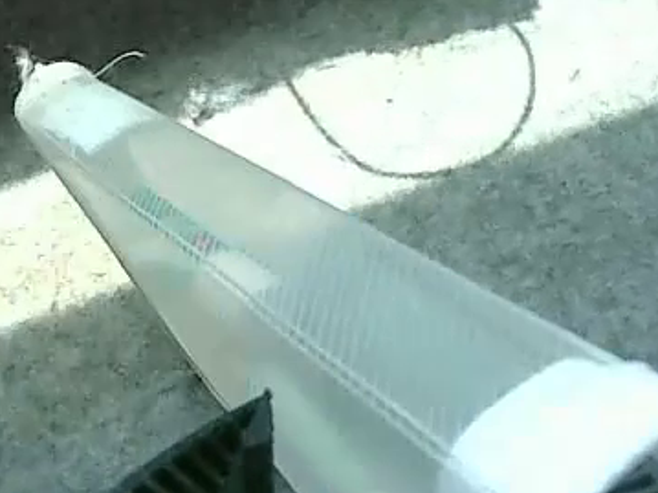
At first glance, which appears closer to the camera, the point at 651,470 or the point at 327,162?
the point at 651,470

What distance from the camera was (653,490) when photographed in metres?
0.096

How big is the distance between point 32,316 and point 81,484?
0.230 ft

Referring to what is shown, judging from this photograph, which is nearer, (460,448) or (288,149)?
(460,448)

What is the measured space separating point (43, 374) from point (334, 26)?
7.47 inches

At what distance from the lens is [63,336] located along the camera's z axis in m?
0.317

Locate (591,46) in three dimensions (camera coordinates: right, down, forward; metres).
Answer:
(0.108, -0.082, 0.352)

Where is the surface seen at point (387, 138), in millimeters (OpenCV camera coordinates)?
(24, -44, 341)

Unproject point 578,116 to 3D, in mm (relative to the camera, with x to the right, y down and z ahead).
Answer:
(100, -52, 339)

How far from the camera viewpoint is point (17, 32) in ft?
1.228

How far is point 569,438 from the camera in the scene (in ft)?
0.329

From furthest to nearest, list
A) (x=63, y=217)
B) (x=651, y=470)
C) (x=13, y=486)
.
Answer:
(x=63, y=217)
(x=13, y=486)
(x=651, y=470)

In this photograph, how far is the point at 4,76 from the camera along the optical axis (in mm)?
366

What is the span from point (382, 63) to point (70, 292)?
160 mm

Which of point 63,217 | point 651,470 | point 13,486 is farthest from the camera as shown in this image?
point 63,217

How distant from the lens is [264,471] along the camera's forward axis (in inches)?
4.70

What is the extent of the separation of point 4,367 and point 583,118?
248 millimetres

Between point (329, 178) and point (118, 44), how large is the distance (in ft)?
0.380

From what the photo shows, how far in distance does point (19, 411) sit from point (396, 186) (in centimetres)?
17.0

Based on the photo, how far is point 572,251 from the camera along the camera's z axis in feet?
1.037

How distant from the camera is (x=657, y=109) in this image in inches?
13.31

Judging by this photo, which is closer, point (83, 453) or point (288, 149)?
point (83, 453)

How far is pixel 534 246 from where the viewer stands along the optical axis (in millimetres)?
318
